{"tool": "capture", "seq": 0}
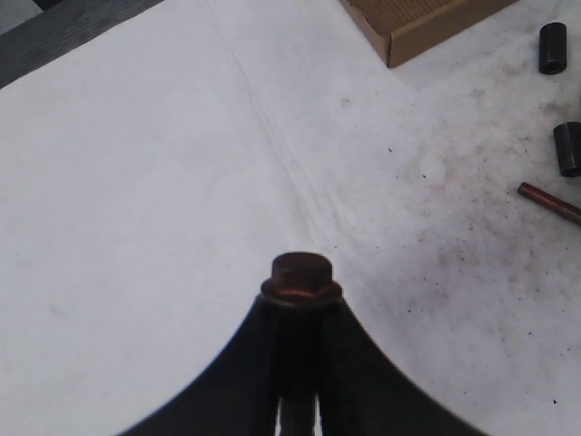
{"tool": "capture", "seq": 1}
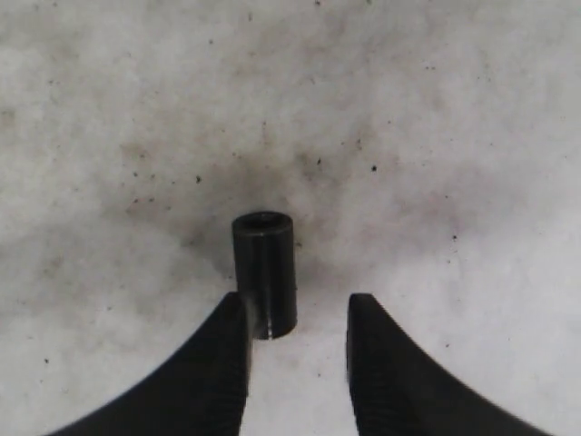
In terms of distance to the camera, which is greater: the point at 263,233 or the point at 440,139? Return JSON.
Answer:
{"answer": "point at 440,139"}
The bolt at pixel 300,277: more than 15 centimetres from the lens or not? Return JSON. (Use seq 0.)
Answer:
{"answer": false}
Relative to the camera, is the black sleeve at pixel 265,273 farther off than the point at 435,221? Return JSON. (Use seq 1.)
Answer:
{"answer": false}
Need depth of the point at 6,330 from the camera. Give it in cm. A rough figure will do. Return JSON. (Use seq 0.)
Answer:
{"answer_cm": 35}
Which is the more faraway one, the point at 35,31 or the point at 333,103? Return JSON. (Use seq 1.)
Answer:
{"answer": "point at 333,103"}
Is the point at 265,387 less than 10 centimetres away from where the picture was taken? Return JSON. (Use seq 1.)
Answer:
{"answer": false}
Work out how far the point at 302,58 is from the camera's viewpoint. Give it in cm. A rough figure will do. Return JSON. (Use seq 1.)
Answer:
{"answer_cm": 13}
